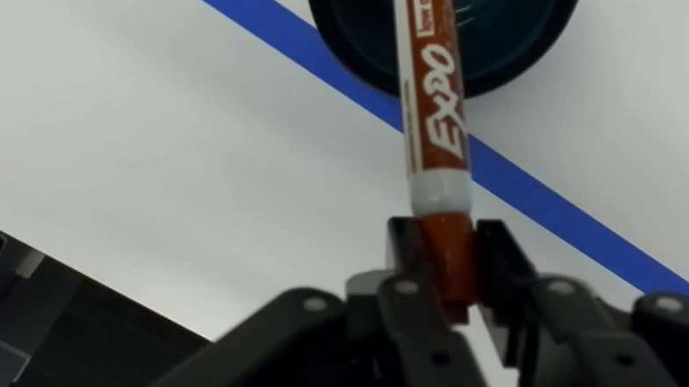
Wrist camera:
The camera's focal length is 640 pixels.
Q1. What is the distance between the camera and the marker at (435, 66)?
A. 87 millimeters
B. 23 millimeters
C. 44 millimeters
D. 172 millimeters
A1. D

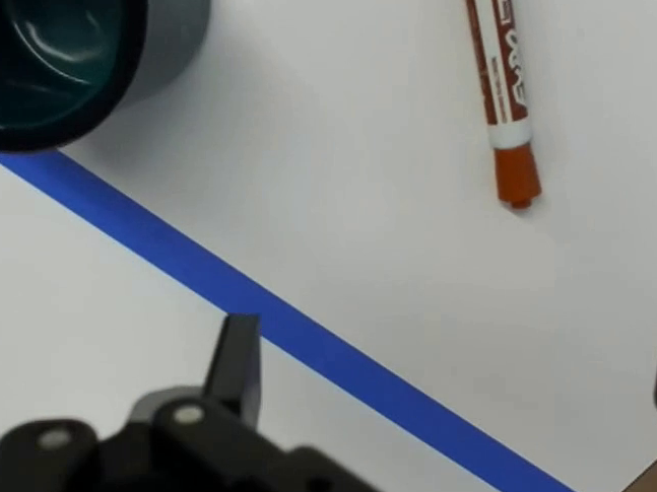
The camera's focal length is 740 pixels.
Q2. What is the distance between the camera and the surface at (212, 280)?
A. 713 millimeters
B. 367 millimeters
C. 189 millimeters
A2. B

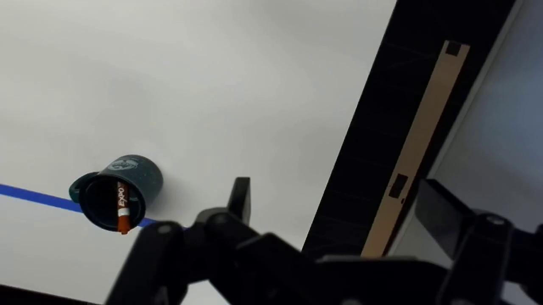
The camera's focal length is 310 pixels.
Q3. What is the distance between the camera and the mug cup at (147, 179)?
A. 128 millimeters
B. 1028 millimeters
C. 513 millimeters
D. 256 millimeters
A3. C

